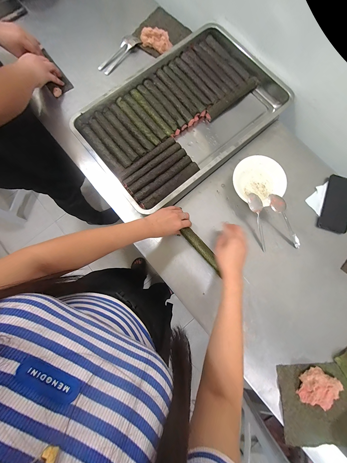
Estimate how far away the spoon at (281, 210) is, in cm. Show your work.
Opposite edges: (269, 195), (300, 246)
Real span parallel to the image plane ~ 17.0 cm
Span in pixels = sqrt((300 - 269)**2 + (246 - 195)**2) = 60 px
Focal length ~ 180 px
Depth = focal length * real span / span in pixels = 180 * 17.0 / 60 = 51.0 cm
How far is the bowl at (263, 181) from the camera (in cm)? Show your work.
Opposite edges: (232, 181), (287, 181)
Real span parallel to the image plane ~ 16.1 cm
Span in pixels = 287 - 232 = 55 px
Depth = focal length * real span / span in pixels = 180 * 16.1 / 55 = 52.7 cm
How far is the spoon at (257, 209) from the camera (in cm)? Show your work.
Opposite edges: (248, 194), (265, 250)
Real span parallel to the image plane ~ 16.3 cm
Span in pixels = sqrt((265 - 248)**2 + (250 - 194)**2) = 59 px
Depth = focal length * real span / span in pixels = 180 * 16.3 / 59 = 49.7 cm
